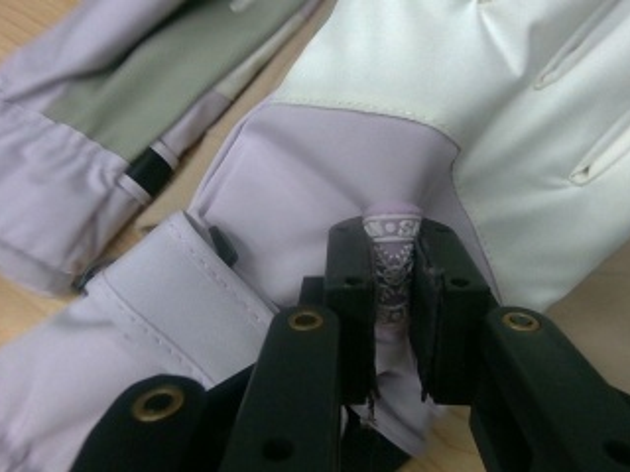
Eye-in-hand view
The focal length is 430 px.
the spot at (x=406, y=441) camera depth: 11.7 cm.
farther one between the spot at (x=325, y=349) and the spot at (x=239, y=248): The spot at (x=239, y=248).
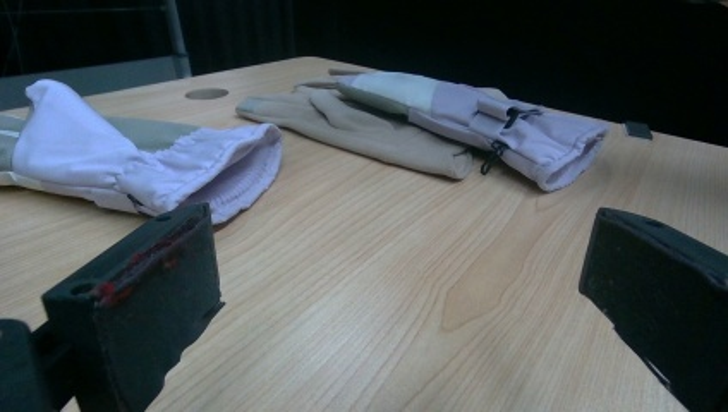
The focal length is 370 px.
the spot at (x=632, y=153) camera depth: 33.4 cm.
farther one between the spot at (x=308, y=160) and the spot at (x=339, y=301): The spot at (x=308, y=160).
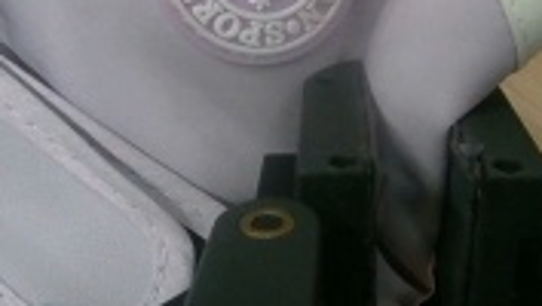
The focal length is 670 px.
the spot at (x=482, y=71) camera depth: 8.2 cm.
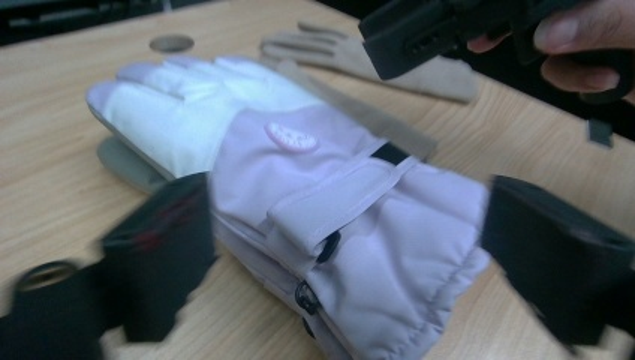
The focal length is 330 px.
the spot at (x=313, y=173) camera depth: 16.4 cm.
